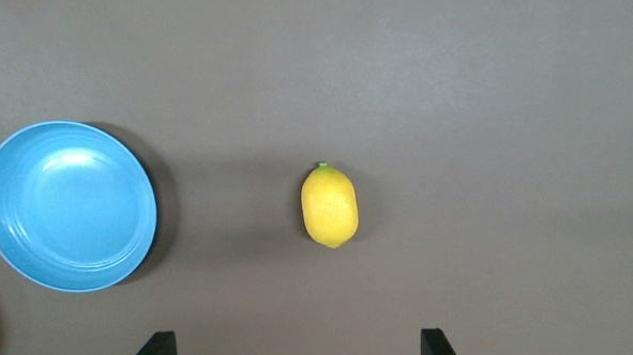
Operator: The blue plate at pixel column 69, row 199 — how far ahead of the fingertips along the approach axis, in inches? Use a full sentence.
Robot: For the fingertips to be even with the blue plate at pixel column 69, row 199, the arm must advance 12.7 in.
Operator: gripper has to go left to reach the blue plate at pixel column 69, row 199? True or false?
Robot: true
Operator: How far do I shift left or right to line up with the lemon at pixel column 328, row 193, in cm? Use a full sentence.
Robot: Measured sideways from the fingers, the position of the lemon at pixel column 328, row 193 is 1.5 cm right.
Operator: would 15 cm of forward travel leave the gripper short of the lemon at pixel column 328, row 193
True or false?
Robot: true
